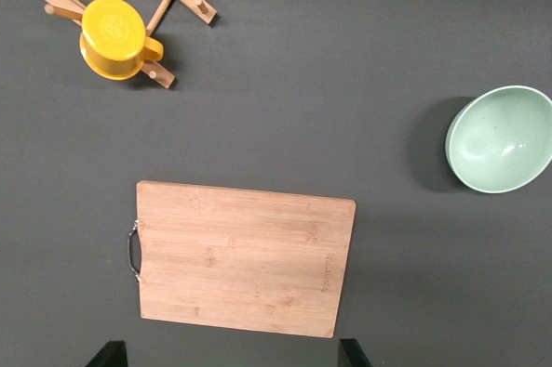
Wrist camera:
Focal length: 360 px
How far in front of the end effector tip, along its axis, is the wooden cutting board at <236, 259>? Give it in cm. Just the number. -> 40.7
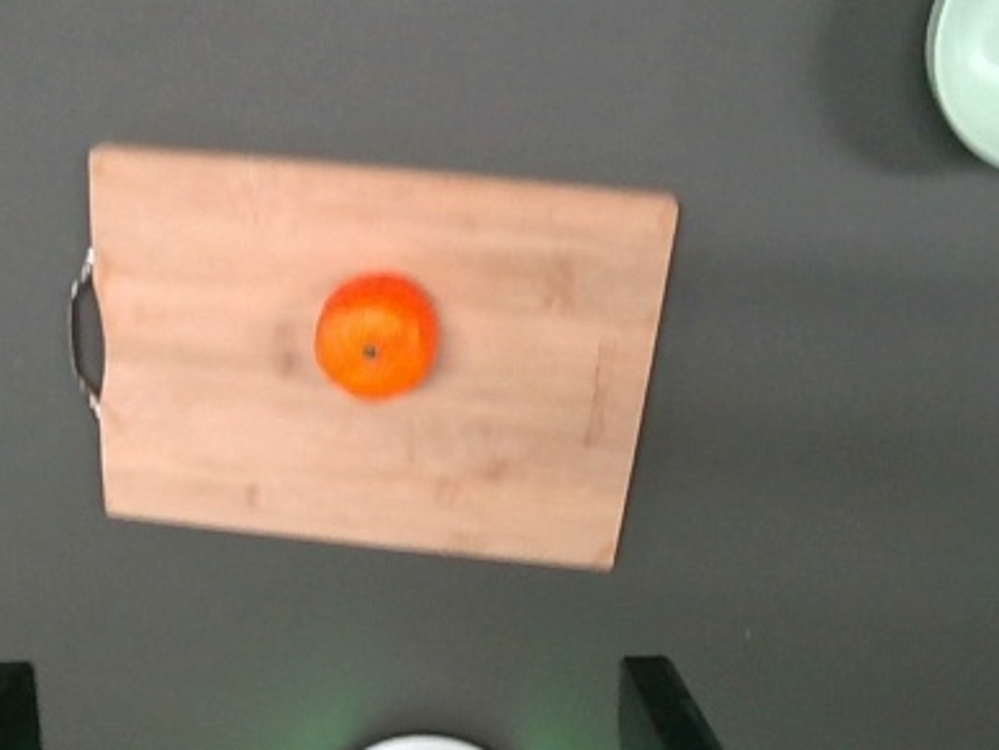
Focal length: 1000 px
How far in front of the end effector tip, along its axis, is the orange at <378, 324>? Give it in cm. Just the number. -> 36.6
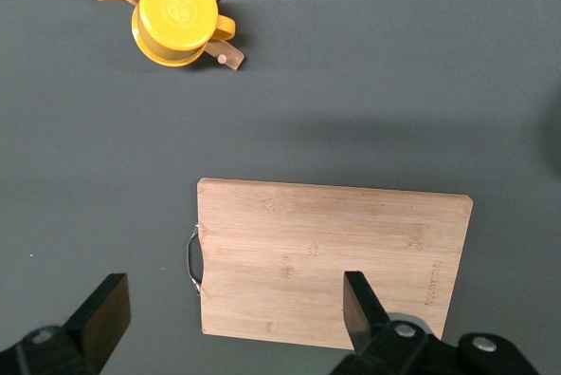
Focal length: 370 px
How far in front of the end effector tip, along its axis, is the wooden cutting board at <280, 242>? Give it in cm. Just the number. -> 30.0
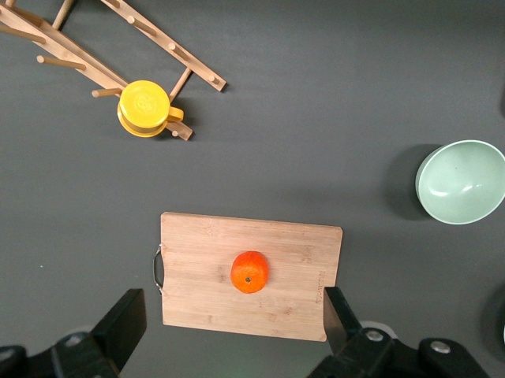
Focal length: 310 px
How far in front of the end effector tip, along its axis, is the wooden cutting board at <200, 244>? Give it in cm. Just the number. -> 40.0
